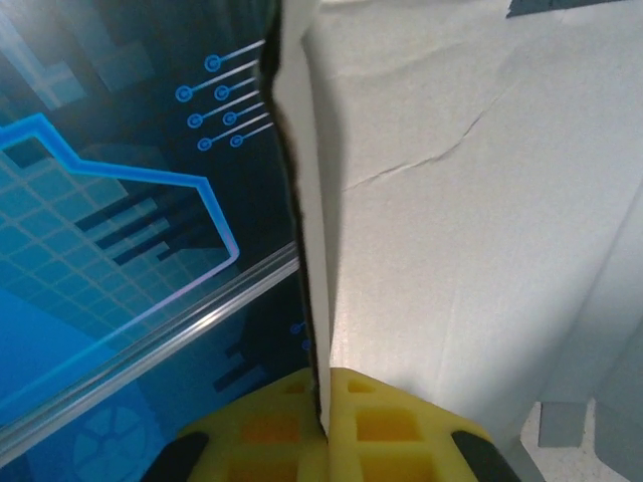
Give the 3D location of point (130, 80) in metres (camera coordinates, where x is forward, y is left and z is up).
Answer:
(0.362, 0.179, 0.153)

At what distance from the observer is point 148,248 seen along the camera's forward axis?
1.766 ft

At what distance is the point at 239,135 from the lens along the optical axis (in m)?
0.489

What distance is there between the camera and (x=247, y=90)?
1.468ft

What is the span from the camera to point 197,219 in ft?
1.824

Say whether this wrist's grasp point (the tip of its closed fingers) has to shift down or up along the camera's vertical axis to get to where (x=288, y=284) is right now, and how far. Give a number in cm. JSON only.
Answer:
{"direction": "down", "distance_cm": 4.2}

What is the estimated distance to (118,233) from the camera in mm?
487

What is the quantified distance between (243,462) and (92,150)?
1.364ft

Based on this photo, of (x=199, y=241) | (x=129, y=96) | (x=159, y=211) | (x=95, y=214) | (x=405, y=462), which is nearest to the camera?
(x=405, y=462)

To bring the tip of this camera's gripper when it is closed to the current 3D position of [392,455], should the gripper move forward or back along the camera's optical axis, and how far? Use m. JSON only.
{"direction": "back", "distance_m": 0.035}

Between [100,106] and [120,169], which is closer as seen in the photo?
[100,106]

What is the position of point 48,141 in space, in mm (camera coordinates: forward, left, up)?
(357, 252, 96)

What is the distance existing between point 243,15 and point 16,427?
70.2 cm

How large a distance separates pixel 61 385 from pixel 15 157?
17.65 inches

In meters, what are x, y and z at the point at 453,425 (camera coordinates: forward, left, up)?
(0.065, -0.022, -0.030)

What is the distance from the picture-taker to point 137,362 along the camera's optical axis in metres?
0.670

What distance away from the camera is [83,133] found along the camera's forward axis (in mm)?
371

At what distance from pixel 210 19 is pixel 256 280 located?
462 millimetres

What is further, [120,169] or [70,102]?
[120,169]

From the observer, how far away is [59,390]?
648 millimetres

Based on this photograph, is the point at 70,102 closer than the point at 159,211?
Yes

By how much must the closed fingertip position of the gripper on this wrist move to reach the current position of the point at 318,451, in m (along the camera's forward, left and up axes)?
(-0.035, 0.002, 0.004)

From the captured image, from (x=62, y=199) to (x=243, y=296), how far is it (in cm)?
37.3

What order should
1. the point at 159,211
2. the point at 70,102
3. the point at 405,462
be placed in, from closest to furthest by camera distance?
1. the point at 405,462
2. the point at 70,102
3. the point at 159,211

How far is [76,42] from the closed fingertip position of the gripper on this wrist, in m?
0.360

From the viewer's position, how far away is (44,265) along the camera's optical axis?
0.454 metres

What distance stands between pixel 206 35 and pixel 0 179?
232mm
